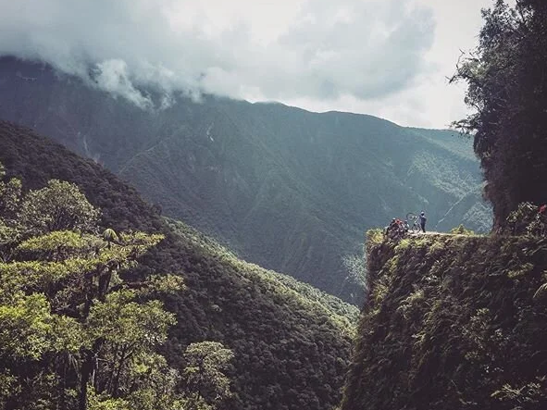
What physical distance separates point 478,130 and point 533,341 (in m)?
18.7

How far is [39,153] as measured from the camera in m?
72.1

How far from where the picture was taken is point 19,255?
18.2 metres

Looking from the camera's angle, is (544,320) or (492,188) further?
(492,188)

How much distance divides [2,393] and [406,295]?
571 inches

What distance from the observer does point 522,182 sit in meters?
19.4

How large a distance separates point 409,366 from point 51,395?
1132 cm

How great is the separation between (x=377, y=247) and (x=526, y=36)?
12.7 m

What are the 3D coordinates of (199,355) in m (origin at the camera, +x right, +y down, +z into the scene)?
(-5.22, 10.63, 30.98)

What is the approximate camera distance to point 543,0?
19.3 m

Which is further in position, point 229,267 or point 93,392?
point 229,267

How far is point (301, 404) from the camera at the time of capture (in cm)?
5455

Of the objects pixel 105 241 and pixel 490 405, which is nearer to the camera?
pixel 490 405

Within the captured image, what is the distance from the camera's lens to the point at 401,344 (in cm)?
1591

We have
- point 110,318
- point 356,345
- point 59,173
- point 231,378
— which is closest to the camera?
point 110,318

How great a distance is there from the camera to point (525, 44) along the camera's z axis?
1976 centimetres

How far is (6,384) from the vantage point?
1231 centimetres

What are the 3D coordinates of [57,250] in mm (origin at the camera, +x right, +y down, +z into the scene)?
(-6972, 1467, 14174)

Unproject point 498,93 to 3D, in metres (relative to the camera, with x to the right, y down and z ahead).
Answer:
(11.44, -5.70, 22.76)

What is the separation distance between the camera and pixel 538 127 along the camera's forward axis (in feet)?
61.1

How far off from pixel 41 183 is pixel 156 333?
57.7 metres

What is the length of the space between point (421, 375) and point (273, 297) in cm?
6178

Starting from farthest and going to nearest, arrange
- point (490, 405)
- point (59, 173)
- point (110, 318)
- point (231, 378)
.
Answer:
point (59, 173) > point (231, 378) > point (110, 318) > point (490, 405)
